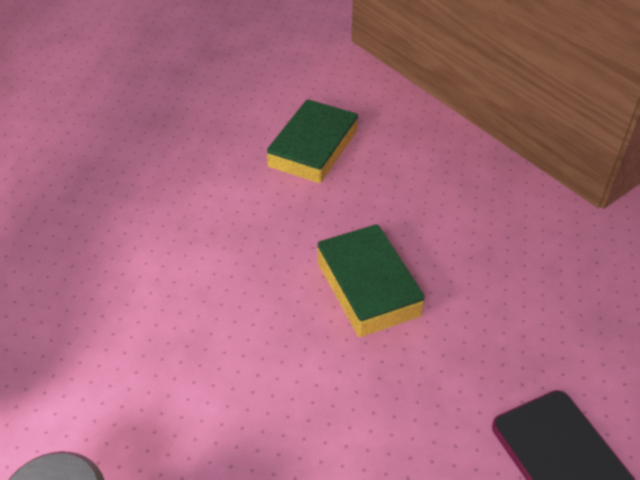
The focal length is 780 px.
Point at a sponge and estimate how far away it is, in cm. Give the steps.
Pixel: (312, 140)
Opposite edges: (288, 123), (337, 157)
Span in pixels = sqrt((337 - 288)^2 + (157 - 123)^2) = 60 px
Real span: about 7.0 cm
Distance from the camera = focal length * real span / span in pixels = 780 * 7.0 / 60 = 91.0 cm
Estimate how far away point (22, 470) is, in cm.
48.9
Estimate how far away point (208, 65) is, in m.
1.00
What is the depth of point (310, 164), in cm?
83.2
